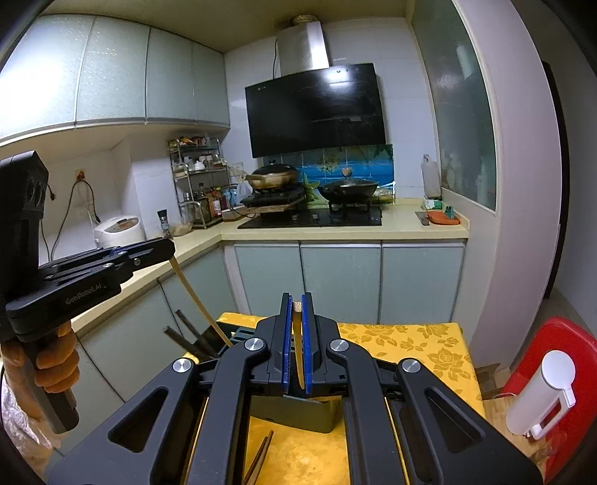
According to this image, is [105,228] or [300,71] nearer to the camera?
[105,228]

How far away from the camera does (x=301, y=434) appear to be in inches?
11.07

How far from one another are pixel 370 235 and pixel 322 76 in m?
0.99

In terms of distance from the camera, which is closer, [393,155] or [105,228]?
[105,228]

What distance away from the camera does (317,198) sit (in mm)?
1520

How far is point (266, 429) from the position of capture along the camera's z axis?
29.5cm

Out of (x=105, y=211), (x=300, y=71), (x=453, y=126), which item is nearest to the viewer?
(x=453, y=126)

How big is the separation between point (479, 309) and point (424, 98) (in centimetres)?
122.4

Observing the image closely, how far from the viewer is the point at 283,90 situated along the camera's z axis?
119.7 cm

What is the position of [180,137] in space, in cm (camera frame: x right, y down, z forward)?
(-72.2, -67.0, 119.4)

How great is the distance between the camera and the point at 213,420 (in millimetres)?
42

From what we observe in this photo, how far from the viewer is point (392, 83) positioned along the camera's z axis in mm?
1078

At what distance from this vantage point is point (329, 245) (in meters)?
1.00

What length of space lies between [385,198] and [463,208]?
1.950 ft

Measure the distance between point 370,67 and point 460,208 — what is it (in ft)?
3.04

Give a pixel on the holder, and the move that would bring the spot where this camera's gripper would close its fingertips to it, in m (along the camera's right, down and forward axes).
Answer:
(299, 414), offset (0.003, 0.211, 0.140)

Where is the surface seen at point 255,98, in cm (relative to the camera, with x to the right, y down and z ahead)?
(-26.5, -95.6, 126.6)

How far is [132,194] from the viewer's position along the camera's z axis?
1.05 metres
